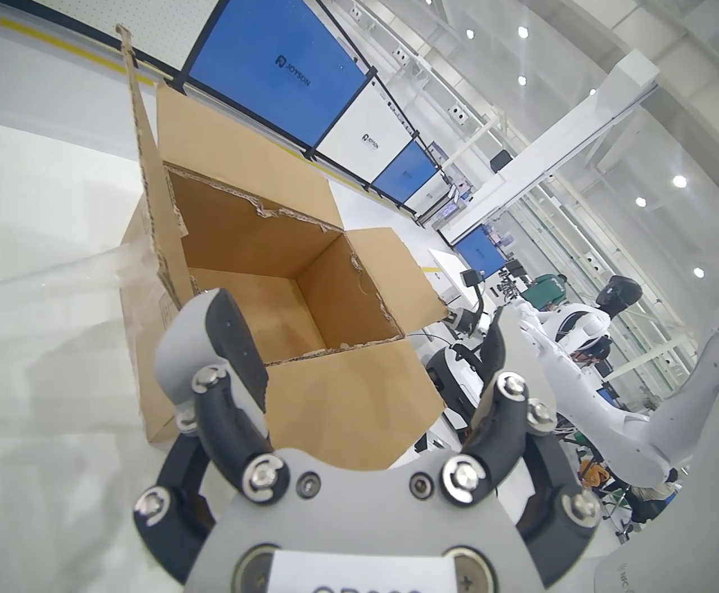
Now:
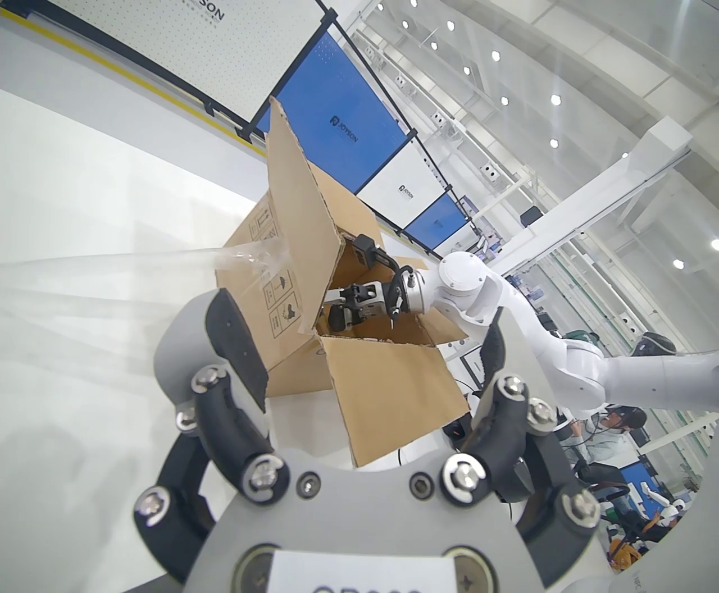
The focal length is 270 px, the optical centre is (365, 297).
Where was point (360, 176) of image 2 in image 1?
[319, 127]
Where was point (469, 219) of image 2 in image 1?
[439, 167]
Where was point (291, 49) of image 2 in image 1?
out of view
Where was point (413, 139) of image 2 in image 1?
[374, 80]
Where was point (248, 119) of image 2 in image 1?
[178, 67]
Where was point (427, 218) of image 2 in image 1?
[395, 169]
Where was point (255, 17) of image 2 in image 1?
out of view
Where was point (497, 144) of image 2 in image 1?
[465, 83]
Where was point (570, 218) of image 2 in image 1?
[539, 160]
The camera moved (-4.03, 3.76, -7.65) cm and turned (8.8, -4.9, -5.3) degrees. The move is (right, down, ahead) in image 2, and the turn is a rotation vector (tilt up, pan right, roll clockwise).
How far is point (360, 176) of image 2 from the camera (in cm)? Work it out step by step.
In image 1: (319, 127)
Lens distortion: small
With the camera's turn undone = (319, 127) rotated by (-8.8, 4.9, 5.3) degrees = (358, 179)
Shift in y = 179 − 176 = 3 px, too small to triangulate
Estimated depth ≈ 323.5 cm
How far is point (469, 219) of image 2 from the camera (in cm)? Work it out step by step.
In image 1: (439, 167)
Lens distortion: small
With the camera's turn undone = (439, 167) rotated by (-8.8, 4.9, 5.3) degrees = (469, 220)
Shift in y = 220 − 219 = 1 px, too small to triangulate
Estimated depth ≈ 522.9 cm
